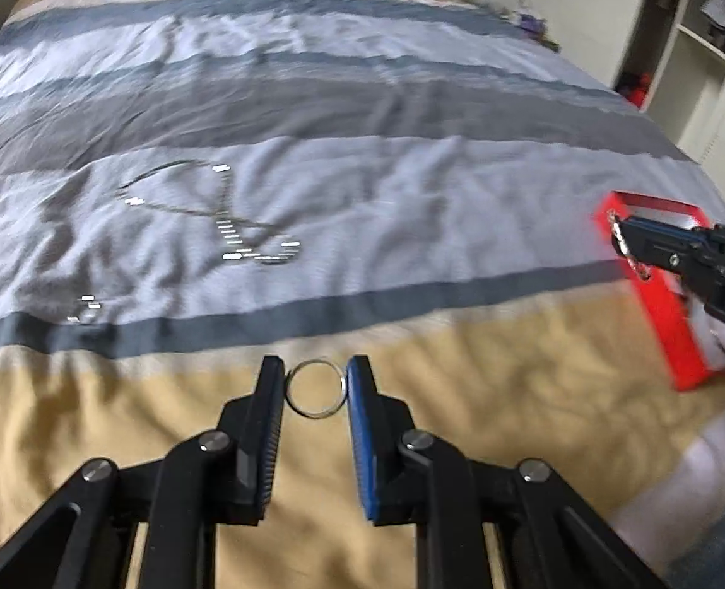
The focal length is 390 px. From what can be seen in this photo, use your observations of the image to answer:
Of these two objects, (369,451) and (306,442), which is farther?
(306,442)

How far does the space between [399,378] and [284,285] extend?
0.291ft

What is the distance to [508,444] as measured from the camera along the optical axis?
19.4 centimetres

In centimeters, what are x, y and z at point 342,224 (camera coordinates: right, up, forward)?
(-1.4, 4.9, 27.1)

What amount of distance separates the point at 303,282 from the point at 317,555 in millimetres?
155

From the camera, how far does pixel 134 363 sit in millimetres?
185

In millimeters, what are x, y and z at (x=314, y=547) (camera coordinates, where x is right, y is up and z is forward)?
(-18, -112, 145)

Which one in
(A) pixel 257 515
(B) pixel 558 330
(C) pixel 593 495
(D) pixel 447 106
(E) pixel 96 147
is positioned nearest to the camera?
(A) pixel 257 515

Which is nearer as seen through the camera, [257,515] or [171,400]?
[257,515]

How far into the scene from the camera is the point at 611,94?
67.1 cm

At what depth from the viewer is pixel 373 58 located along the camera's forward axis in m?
0.52

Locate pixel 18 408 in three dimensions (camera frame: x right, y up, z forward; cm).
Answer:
(-17.8, -6.7, 13.8)

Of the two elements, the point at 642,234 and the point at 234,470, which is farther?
the point at 642,234

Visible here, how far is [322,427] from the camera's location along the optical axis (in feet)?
0.60

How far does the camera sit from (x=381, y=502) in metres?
0.07

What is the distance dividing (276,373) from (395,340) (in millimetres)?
123

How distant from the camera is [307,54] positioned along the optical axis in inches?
19.24

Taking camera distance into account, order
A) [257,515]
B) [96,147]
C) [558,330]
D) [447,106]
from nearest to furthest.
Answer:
[257,515], [558,330], [96,147], [447,106]

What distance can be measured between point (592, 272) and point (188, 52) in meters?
0.59

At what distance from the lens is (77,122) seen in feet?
1.00

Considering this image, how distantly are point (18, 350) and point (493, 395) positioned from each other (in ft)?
0.89

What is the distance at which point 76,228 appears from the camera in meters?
0.23

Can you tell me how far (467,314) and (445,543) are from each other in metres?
0.20
